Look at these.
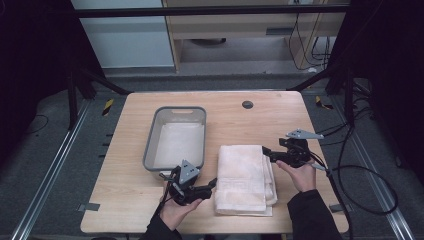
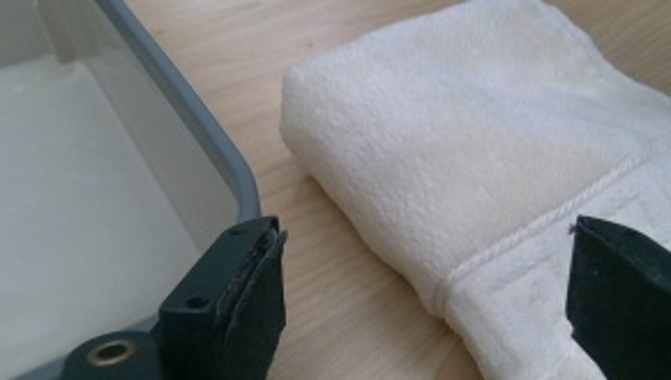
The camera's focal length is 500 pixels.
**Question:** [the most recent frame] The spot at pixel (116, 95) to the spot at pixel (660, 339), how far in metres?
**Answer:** 0.255 meters

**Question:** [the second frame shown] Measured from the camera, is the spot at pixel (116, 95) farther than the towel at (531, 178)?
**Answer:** Yes

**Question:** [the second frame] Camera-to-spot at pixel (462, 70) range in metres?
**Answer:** 0.233 meters

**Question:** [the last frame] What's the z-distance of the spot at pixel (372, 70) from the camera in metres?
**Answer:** 0.219 meters

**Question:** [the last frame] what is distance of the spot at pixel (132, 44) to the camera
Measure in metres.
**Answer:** 0.181 meters

